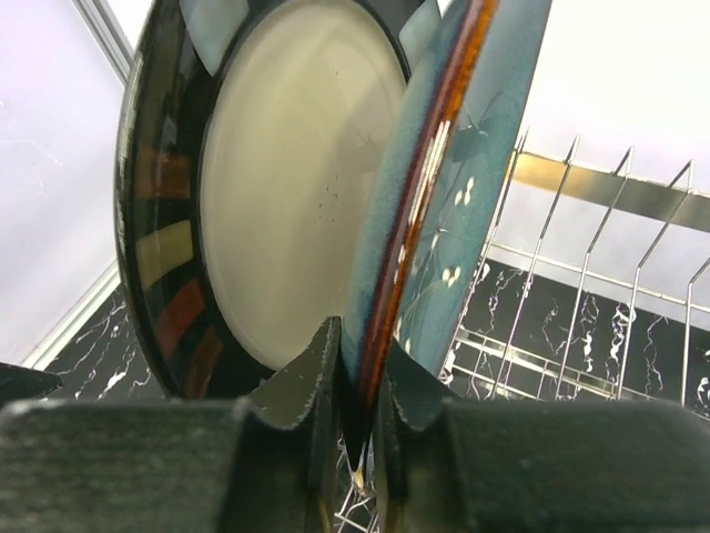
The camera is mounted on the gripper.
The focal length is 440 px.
Which object, pixel (x=31, y=222) or pixel (x=378, y=74), has more distance to the camera?
Pixel (x=31, y=222)

Between pixel (x=160, y=169) and pixel (x=53, y=182), which is at greater depth?
Pixel (x=53, y=182)

Which of pixel (x=358, y=89) and pixel (x=581, y=335) is at the greater distance from the camera?
Pixel (x=581, y=335)

What's the z-distance of pixel (x=606, y=314) from the camera, in cm?
Roughly 60 cm

Please give distance of pixel (x=378, y=74) from pixel (x=581, y=335). Answer in cm.
Roughly 52 cm

